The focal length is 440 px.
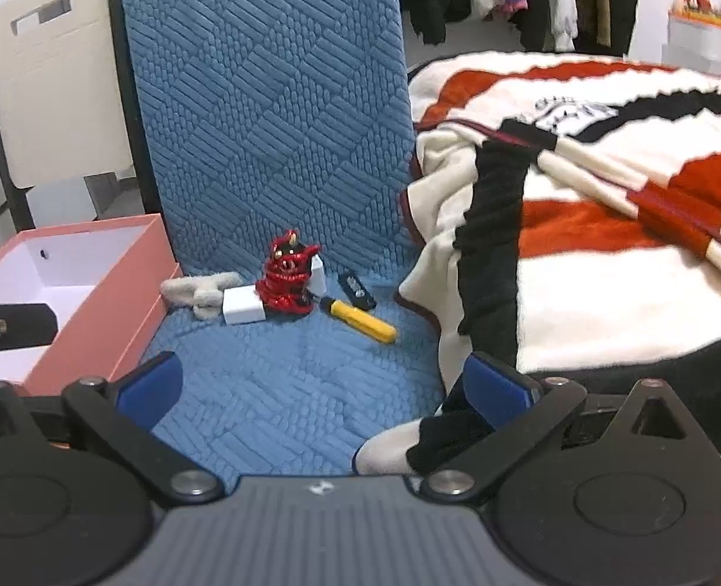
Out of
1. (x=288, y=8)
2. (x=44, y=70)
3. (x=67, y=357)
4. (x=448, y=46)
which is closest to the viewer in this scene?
(x=67, y=357)

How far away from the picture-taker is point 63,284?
2.121 ft

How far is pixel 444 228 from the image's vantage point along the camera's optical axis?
43.5 centimetres

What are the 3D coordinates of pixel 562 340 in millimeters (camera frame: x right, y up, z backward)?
(126, -31, -255)

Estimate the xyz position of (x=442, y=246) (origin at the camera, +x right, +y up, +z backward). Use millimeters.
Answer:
(76, 42, -405)

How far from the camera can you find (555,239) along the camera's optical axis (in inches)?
12.89

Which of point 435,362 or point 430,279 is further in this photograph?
point 435,362

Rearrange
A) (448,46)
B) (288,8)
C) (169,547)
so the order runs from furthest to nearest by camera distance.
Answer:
(448,46), (288,8), (169,547)

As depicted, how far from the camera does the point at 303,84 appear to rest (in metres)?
0.50

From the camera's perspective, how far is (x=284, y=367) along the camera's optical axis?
48.5 centimetres

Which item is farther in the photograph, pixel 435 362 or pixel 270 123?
pixel 270 123

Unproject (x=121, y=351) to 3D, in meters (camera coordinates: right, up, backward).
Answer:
(-0.275, -0.074, -0.460)

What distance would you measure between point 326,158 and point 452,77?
0.878ft

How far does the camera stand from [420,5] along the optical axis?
113.8cm

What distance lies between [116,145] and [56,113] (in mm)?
132

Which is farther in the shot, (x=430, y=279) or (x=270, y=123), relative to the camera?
(x=270, y=123)

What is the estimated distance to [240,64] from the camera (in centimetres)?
48.3

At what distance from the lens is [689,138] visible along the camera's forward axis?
40.4 centimetres

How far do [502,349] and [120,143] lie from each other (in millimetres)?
580

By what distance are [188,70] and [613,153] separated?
1.671 ft

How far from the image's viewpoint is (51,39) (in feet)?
1.54

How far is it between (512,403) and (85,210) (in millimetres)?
1219

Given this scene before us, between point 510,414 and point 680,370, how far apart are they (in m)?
0.19
